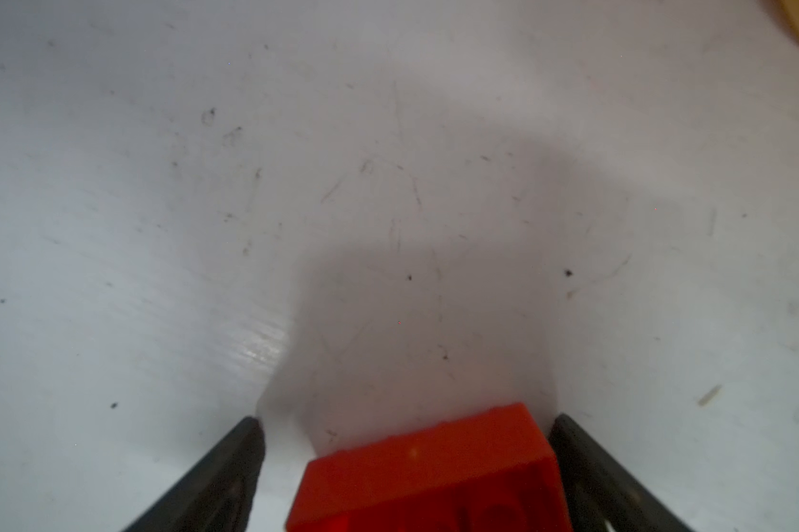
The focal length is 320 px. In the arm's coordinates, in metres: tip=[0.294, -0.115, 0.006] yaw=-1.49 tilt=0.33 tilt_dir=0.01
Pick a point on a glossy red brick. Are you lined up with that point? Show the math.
Glossy red brick: pixel (432, 478)
Going straight down, the gripper lands at: (400, 432)
Gap right in the picture ≈ 0.007 m
Gap up in the picture ≈ 0.001 m
Picture right, in the arm's axes = (cos(yaw), sin(yaw)) = (cos(-1.49), sin(-1.49)) = (0.081, -0.997)
Picture up, in the arm's axes = (-sin(yaw), cos(yaw)) = (0.997, 0.081)
Move = gap right × picture right + gap up × picture up = 0.007 × (0.081, -0.997) + 0.001 × (0.997, 0.081) = (0.002, -0.007) m
New position = tip + move = (0.294, -0.115) + (0.002, -0.007) = (0.296, -0.122) m
Distance to move = √(0.002² + (-0.007)²) = 0.007 m
Lined up (within 0.02 m)? 0.007 < 0.02, so yes
